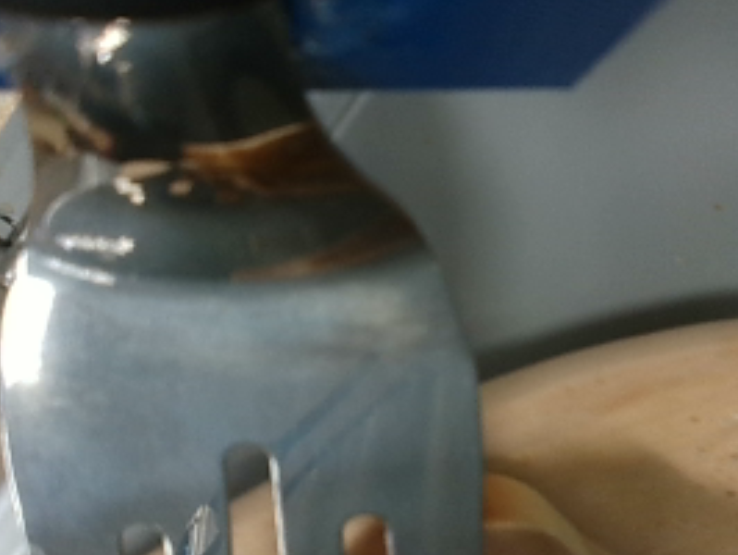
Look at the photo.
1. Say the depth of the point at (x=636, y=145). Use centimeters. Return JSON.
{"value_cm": 13.1}
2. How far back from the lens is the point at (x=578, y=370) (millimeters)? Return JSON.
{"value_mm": 122}
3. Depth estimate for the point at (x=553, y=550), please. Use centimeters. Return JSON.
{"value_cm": 10.9}
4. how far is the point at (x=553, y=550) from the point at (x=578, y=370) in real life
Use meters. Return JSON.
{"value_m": 0.026}
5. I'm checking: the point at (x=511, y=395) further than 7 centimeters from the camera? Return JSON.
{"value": true}
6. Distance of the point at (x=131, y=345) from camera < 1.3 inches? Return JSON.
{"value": false}
